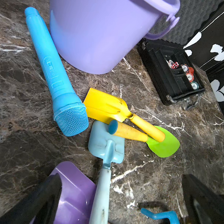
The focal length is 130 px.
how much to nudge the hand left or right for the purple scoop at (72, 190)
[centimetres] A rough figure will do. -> left: 7
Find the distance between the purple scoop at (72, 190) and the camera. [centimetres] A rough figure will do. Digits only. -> 17
